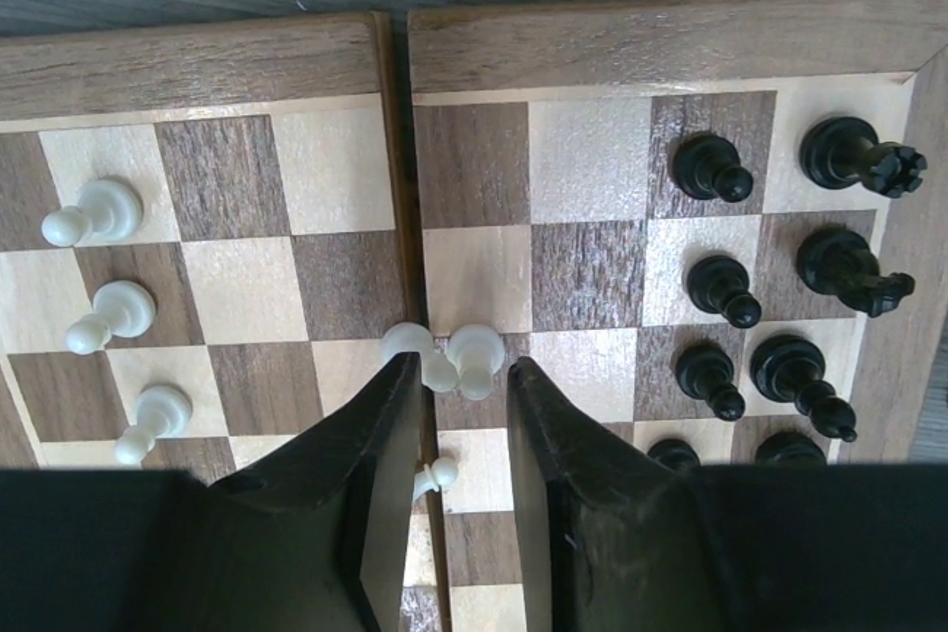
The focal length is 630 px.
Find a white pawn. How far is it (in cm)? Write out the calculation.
Pixel: (126, 310)
Edges: (67, 330), (152, 298)
Size in the image = √((152 − 67)² + (330 − 298)²) = 91 px
Physical size ≈ 2.2 cm
Depth = focal length × physical size / size in the image = 630 × 2.2 / 91 = 15.2 cm
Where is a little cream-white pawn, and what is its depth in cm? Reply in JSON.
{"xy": [404, 336], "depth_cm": 16.9}
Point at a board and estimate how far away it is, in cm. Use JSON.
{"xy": [563, 91], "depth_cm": 15.1}
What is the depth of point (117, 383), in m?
0.18
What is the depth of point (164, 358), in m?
0.18
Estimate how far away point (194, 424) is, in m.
0.19
